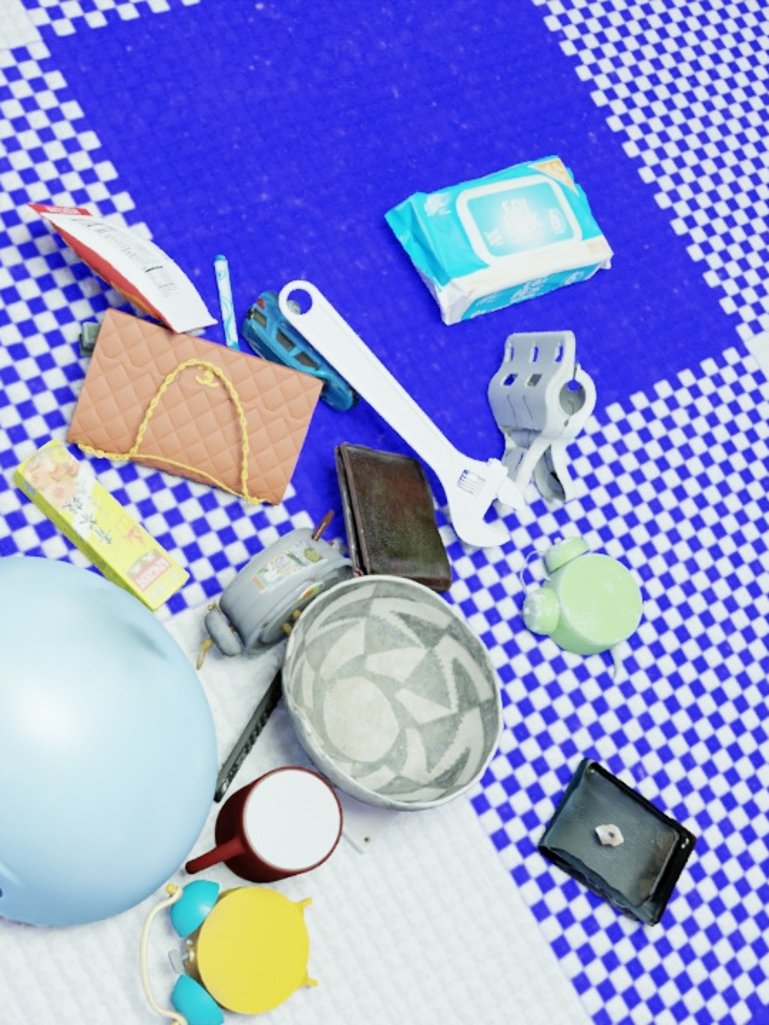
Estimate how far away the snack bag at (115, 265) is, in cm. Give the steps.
Edge pixels: (38, 203), (198, 331)
Real size ≈ 16.0 cm
Size in pixels = sqrt((198 - 38)^2 + (331 - 203)^2) = 205 px
Focal length ≈ 1310 px
Depth = focal length * real size / size in pixels = 1310 * 16.0 / 205 = 102.2 cm
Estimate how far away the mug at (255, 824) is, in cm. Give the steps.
Edge pixels: (186, 863), (343, 818)
Real size ≈ 11.5 cm
Size in pixels = sqrt((343 - 186)^2 + (863 - 818)^2) = 163 px
Depth = focal length * real size / size in pixels = 1310 * 11.5 / 163 = 92.4 cm
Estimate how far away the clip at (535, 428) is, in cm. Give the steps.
Edge pixels: (555, 331), (522, 489)
Real size ≈ 13.7 cm
Size in pixels = sqrt((555 - 522)^2 + (489 - 331)^2) = 161 px
Depth = focal length * real size / size in pixels = 1310 * 13.7 / 161 = 111.5 cm
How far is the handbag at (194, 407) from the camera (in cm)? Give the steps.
Edge pixels: (84, 376), (302, 449)
Real size ≈ 17.8 cm
Size in pixels = sqrt((302 - 84)^2 + (449 - 376)^2) = 230 px
Depth = focal length * real size / size in pixels = 1310 * 17.8 / 230 = 101.4 cm
